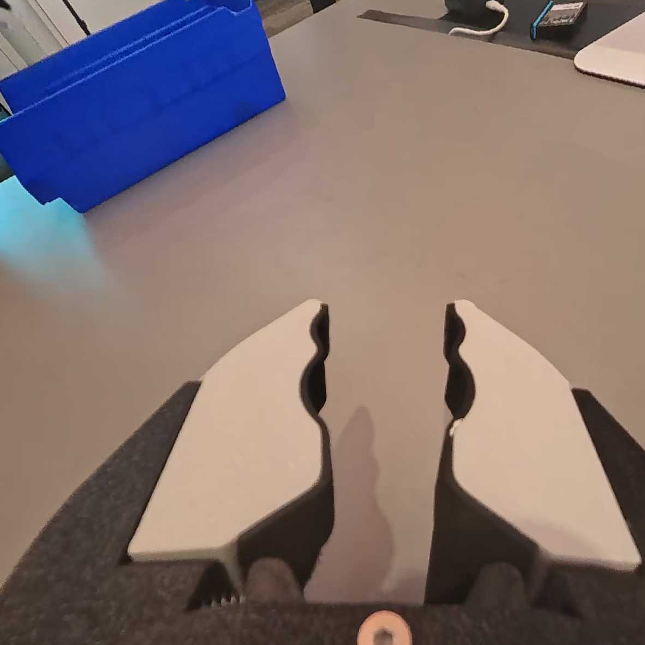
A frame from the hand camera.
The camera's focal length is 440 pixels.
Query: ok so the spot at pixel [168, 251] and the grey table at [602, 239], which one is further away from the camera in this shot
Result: The spot at pixel [168, 251].
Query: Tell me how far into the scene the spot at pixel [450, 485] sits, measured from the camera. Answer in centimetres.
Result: 6.8 cm.
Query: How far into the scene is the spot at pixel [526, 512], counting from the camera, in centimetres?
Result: 6.2 cm.
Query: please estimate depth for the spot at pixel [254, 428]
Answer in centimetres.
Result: 8.4 cm.
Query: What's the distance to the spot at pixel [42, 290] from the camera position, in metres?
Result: 0.442 m.
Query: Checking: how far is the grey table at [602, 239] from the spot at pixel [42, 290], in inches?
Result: 18.0 in.
